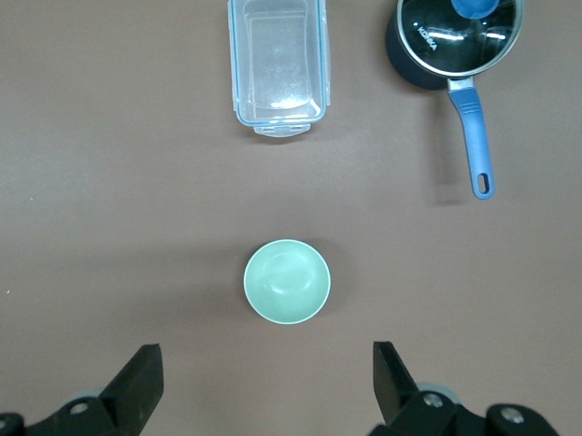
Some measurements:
If I'm looking through this camera, how far away is point (x=253, y=355)? Round it.
Answer:
63 centimetres
If I'm looking through this camera, how far away is point (x=436, y=86)? Round it.
Answer:
56 centimetres
If I'm looking through this camera, how far away is point (x=86, y=117)? Round it.
Answer:
60 centimetres
If I'm looking through this camera, how far away is point (x=514, y=361)? Round it.
Answer:
62 centimetres
If I'm looking through this camera, how far away is point (x=361, y=71)? Round it.
Answer:
58 centimetres
If I'm looking through this camera, how far away is point (x=473, y=30)? Round it.
Answer:
51 centimetres
